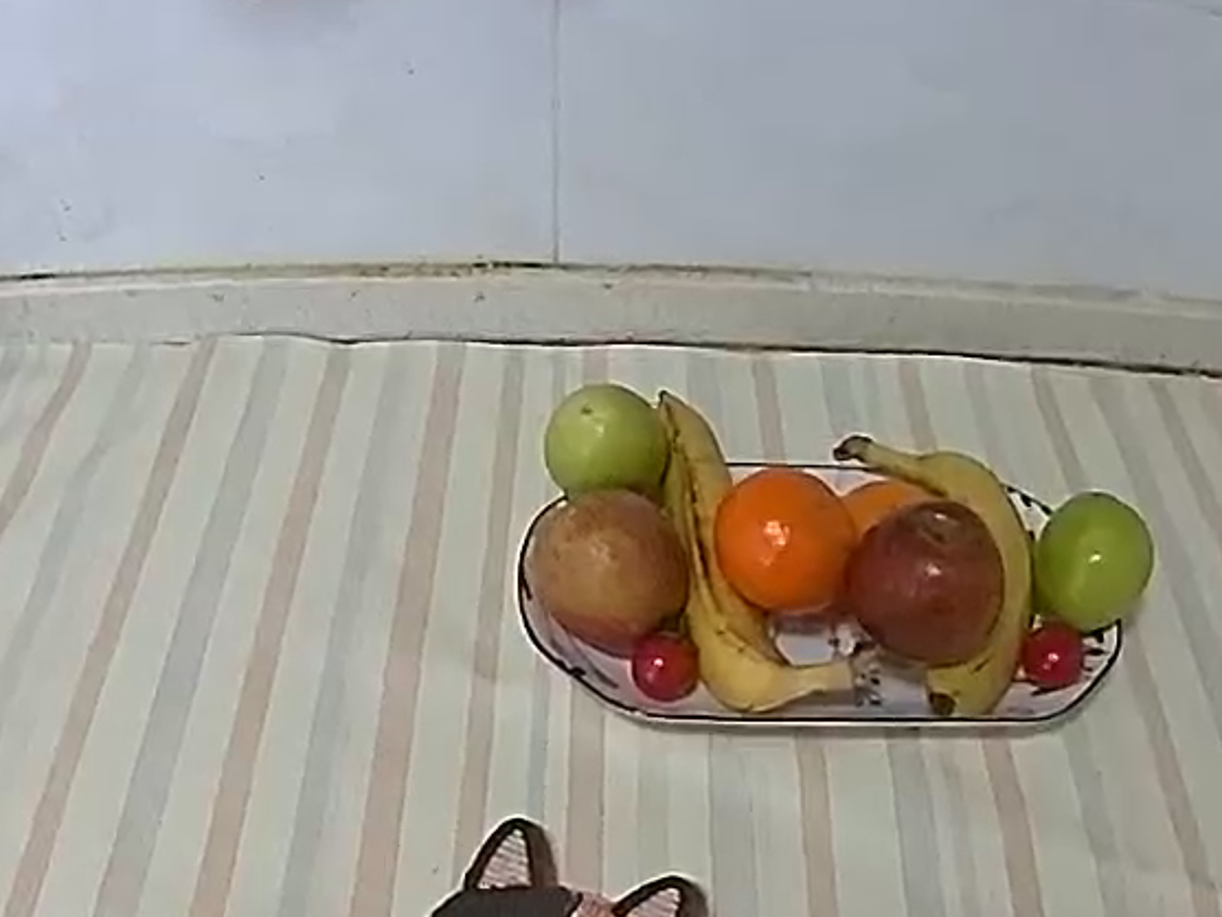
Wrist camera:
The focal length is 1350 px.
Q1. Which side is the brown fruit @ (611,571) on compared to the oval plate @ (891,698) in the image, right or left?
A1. Left.

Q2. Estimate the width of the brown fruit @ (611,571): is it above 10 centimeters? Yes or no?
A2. No.

